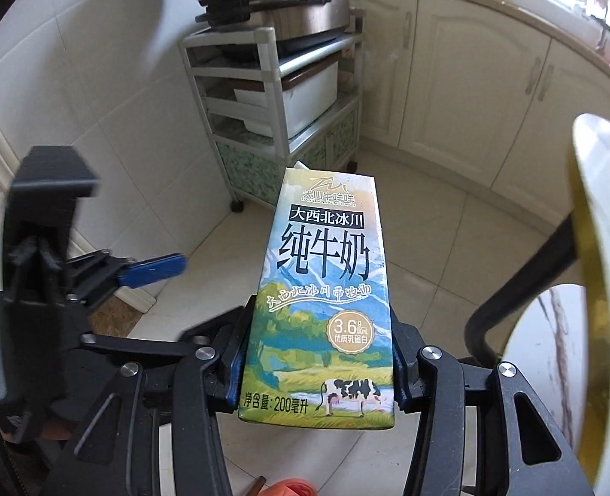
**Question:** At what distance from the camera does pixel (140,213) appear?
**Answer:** About 68.0 centimetres from the camera.

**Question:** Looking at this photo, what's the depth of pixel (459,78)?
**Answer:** Around 62.8 centimetres.

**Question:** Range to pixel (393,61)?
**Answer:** It's about 71.7 centimetres away.

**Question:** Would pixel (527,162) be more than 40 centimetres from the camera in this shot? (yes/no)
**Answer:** Yes.

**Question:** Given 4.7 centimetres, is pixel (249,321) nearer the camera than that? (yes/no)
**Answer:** No.

